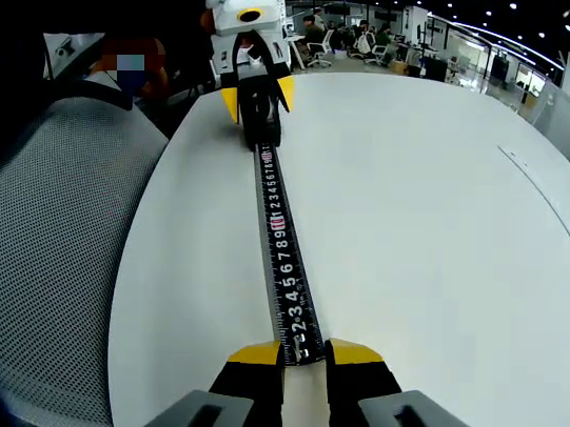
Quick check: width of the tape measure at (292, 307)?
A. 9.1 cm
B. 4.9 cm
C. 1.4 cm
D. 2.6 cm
D
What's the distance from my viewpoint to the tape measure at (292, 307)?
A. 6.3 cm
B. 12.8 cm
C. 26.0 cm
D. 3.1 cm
B
